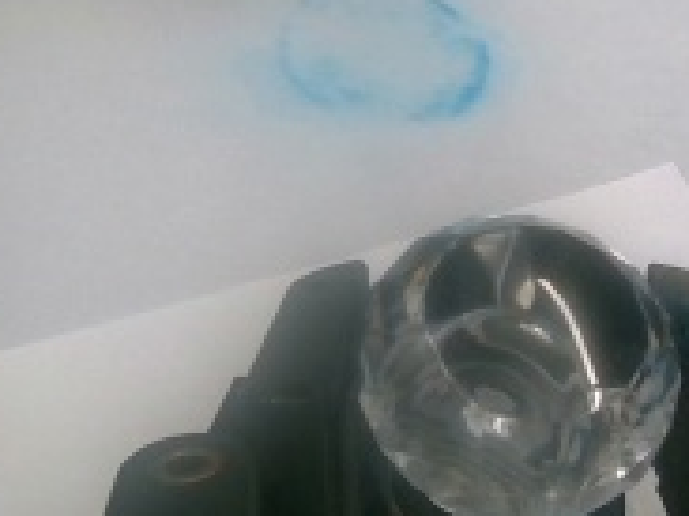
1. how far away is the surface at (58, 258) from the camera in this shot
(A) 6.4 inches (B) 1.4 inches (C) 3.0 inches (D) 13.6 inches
(A)
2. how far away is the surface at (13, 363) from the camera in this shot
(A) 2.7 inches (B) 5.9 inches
(B)
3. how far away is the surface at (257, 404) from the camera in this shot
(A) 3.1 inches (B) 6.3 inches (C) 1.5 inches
(A)
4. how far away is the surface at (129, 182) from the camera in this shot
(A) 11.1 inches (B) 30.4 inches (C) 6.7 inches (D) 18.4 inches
(C)
